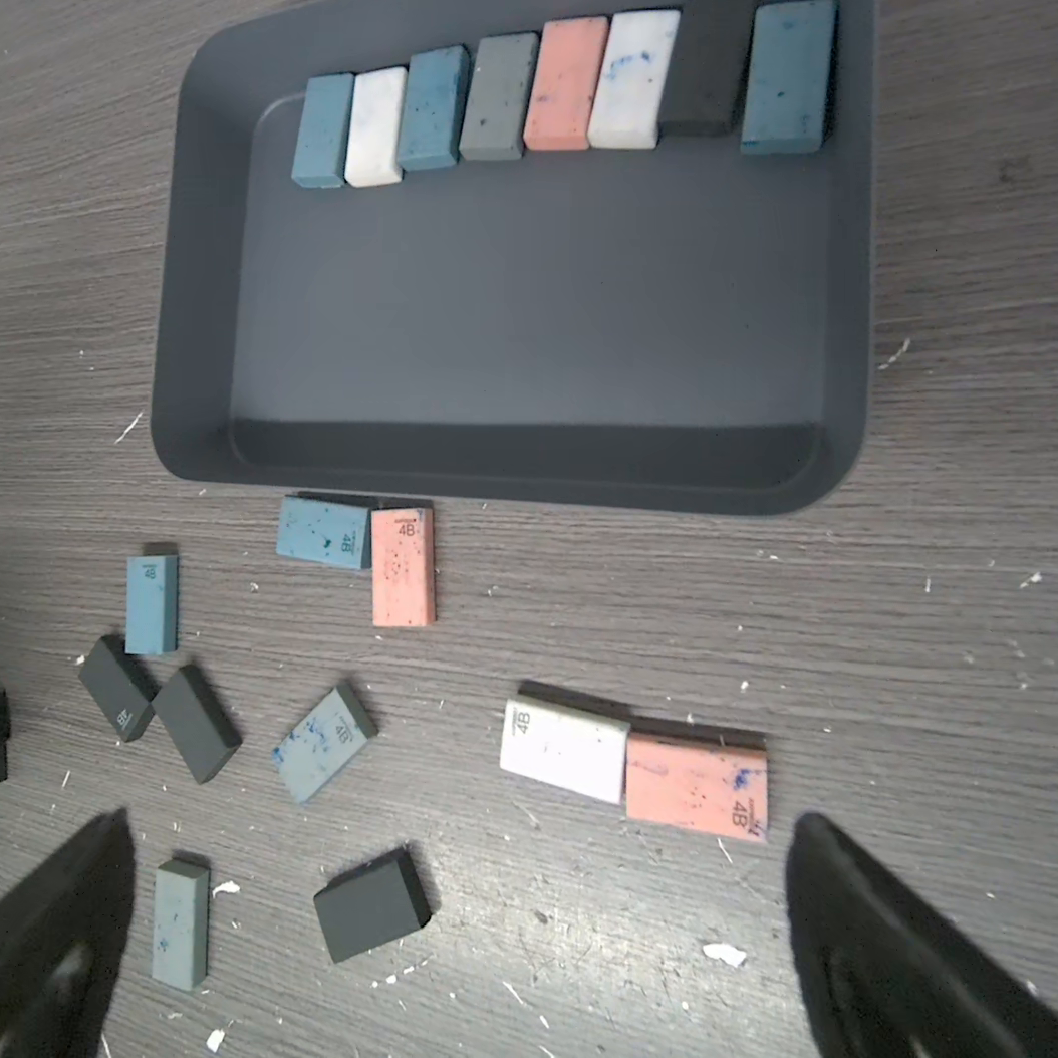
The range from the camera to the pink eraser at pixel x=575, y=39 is 0.258 m.
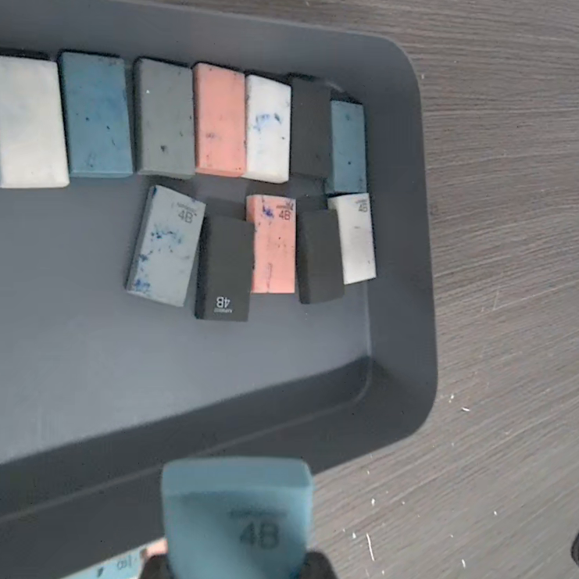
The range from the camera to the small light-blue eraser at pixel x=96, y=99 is 0.210 m.
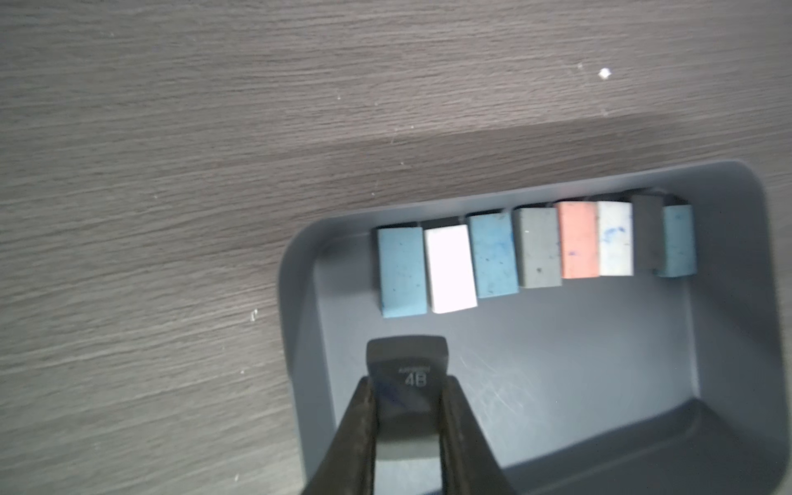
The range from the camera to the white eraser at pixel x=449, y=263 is 0.152 m.
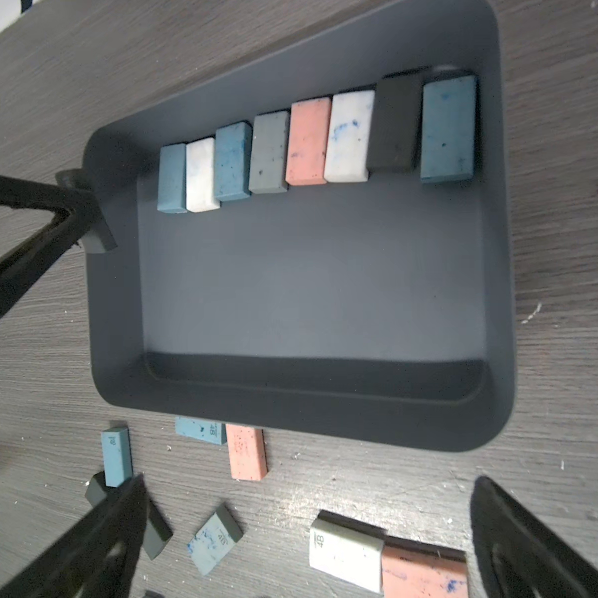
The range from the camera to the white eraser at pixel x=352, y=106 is 0.188 m.
